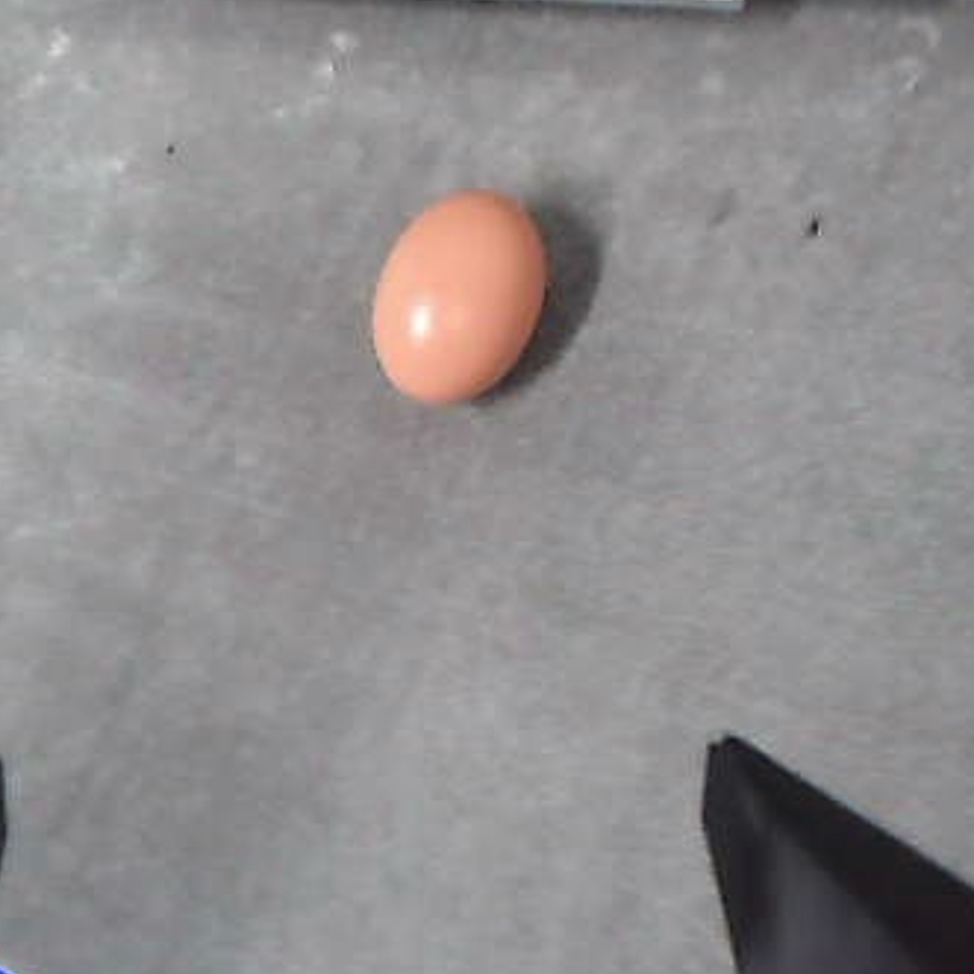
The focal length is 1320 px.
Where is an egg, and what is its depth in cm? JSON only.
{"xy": [463, 278], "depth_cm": 33.4}
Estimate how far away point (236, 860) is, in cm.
35.0
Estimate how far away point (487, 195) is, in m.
0.350
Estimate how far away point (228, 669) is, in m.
0.370
